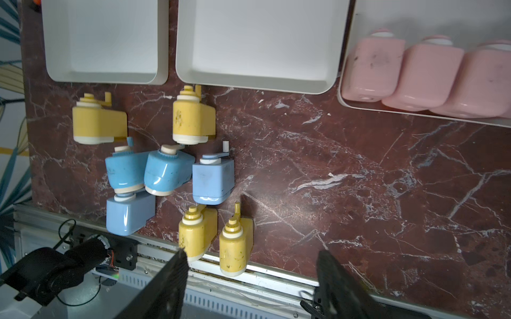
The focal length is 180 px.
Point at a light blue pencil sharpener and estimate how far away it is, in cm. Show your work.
Pixel: (213, 172)
Edges: (213, 154), (213, 204)
Size in the image = 204 - 154 = 50 px
True size ≈ 7.8 cm
Distance = focal length * true size / size in the image = 180 * 7.8 / 50 = 28.1 cm
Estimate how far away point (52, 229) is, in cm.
48.9
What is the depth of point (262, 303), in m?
0.381
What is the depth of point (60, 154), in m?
0.455
